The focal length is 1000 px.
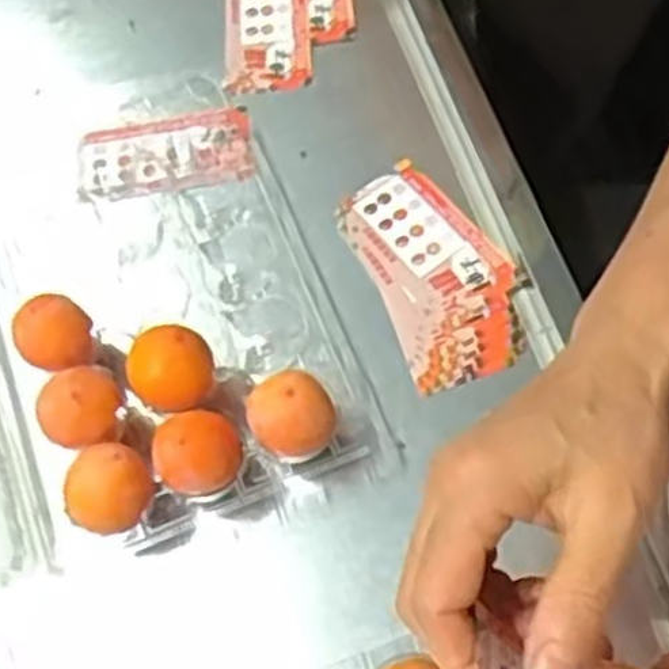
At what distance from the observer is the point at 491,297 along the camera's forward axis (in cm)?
50.0

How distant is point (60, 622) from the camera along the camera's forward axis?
50.0 centimetres

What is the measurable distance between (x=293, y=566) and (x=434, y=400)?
0.342 ft

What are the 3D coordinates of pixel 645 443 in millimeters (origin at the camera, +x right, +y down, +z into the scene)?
(95, 33, 296)

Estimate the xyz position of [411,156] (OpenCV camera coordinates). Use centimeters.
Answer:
(4.4, -10.0, 56.2)

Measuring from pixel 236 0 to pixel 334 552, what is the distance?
343 millimetres

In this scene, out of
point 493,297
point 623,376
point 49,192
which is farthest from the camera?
point 49,192

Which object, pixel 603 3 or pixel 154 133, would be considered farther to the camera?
pixel 603 3

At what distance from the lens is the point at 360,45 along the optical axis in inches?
23.45

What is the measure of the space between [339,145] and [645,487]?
0.329 meters

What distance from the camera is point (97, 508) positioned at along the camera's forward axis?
449mm

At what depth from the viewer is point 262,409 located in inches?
17.72

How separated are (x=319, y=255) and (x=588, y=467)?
0.269m

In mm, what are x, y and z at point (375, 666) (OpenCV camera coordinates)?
(17, 141, 416)

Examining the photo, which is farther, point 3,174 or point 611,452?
point 3,174

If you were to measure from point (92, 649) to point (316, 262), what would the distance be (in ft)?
0.733

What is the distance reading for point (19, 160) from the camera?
1.885 feet

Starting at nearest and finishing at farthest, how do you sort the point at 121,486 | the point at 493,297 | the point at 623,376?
the point at 623,376 → the point at 121,486 → the point at 493,297

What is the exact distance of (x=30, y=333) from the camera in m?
0.484

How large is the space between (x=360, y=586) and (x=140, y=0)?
15.30 inches

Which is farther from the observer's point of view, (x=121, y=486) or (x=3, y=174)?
(x=3, y=174)

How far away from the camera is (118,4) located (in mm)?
629

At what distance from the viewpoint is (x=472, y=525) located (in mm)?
292
